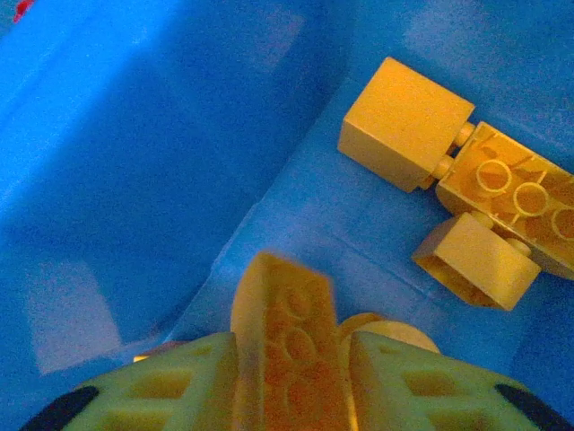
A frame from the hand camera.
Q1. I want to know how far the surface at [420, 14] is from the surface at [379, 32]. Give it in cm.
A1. 1.9cm

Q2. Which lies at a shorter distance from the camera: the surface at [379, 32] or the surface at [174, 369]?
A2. The surface at [174, 369]

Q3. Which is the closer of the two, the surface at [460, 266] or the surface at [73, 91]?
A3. The surface at [73, 91]

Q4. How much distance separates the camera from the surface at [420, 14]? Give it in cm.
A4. 11.3cm

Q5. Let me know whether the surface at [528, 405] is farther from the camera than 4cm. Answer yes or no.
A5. Yes

